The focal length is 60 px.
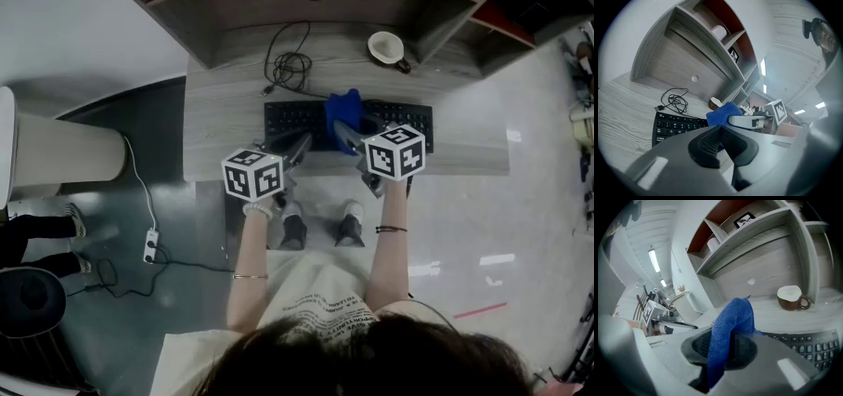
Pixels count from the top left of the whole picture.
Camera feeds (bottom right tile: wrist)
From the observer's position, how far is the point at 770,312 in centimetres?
19.2

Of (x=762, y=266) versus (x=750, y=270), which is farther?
(x=750, y=270)

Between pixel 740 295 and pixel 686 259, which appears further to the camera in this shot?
pixel 686 259

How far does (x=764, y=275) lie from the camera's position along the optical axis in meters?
0.268

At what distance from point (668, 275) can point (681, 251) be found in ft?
9.529

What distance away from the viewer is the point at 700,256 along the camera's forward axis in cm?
45.9

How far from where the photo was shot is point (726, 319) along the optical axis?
8.1 centimetres

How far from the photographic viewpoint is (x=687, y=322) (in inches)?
38.95

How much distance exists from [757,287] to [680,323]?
0.428 m

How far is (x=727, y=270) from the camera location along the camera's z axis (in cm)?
39.9

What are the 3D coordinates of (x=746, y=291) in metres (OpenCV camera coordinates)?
(0.183, -0.045, 0.391)

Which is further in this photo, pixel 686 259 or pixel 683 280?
pixel 683 280

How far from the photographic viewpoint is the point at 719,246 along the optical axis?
0.692 ft

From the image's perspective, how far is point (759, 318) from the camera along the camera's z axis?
0.197 m

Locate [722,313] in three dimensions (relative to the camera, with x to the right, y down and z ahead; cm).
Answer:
(0.3, 2.5, 9.2)

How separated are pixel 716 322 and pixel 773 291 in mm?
375

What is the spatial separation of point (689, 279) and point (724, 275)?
896mm
